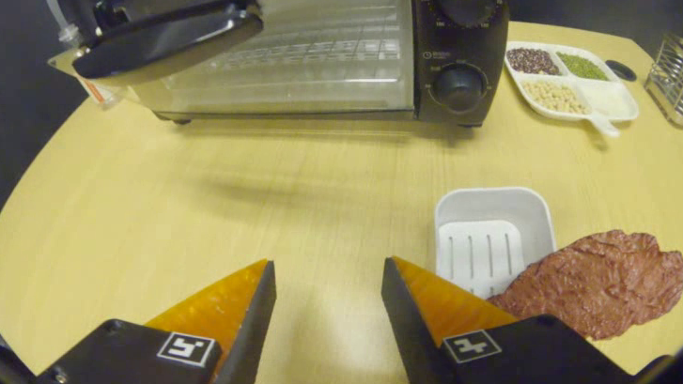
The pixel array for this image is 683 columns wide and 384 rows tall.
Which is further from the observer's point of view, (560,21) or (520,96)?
(560,21)

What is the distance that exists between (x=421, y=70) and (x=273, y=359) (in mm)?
250

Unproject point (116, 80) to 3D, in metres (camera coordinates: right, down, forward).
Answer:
(-0.096, -0.050, 0.093)

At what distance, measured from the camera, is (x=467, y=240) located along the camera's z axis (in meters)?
0.20

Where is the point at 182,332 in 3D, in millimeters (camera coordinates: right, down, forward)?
(-51, 57, 80)

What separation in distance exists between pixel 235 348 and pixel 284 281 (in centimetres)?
12.7

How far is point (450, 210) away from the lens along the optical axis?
0.20 m

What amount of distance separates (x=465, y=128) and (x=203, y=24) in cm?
24.0

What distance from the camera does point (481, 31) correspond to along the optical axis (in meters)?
0.15

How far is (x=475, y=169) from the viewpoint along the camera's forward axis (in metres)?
0.23

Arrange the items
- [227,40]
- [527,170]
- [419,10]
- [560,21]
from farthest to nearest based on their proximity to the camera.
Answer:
[560,21]
[527,170]
[419,10]
[227,40]

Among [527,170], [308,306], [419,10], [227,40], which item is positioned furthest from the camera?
[527,170]

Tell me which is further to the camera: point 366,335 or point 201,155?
point 201,155

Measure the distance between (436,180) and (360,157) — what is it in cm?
7.0

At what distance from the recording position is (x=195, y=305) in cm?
9.9

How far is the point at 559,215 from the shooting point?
7.47 inches

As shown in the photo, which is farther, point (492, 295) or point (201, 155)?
point (201, 155)

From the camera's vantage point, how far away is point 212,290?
114 millimetres

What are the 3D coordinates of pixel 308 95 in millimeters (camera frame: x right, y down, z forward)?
(-28, -95, 248)

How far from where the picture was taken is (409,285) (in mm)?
123

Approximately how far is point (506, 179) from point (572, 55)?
265mm

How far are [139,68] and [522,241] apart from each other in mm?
248

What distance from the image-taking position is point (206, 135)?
0.31 metres
